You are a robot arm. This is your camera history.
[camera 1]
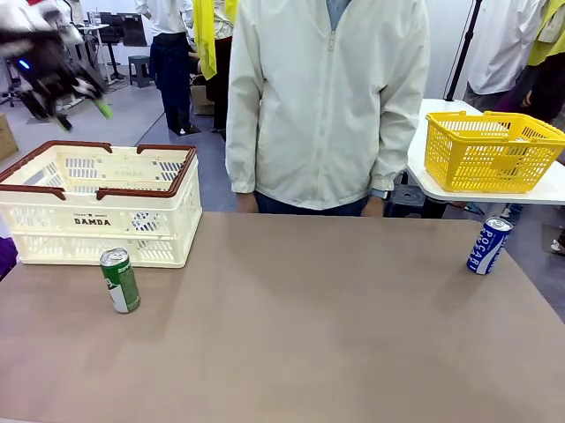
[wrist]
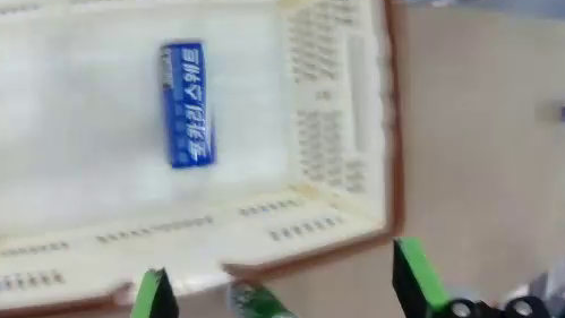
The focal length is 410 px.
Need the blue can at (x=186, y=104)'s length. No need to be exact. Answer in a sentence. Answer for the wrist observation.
Judging from the image, the blue can at (x=186, y=104) is about 13 centimetres long.
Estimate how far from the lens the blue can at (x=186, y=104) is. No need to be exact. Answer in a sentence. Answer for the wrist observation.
The image puts the blue can at (x=186, y=104) at a depth of 42 centimetres.
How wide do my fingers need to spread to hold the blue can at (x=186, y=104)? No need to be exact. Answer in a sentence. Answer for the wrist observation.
The true width of the blue can at (x=186, y=104) is 5 centimetres.
